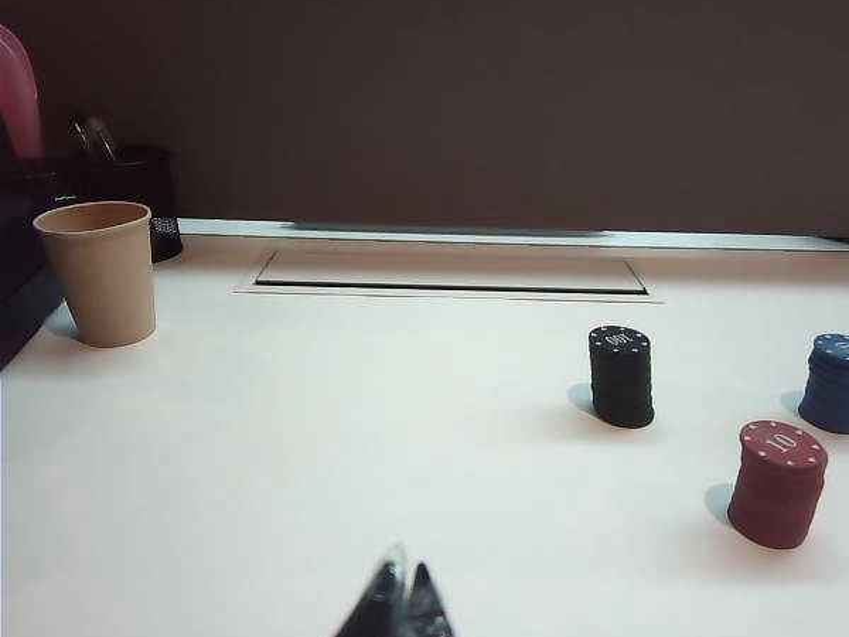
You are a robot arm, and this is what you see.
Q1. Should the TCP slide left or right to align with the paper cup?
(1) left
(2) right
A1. (1)

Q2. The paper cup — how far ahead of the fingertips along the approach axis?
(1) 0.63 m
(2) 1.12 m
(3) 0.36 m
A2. (3)

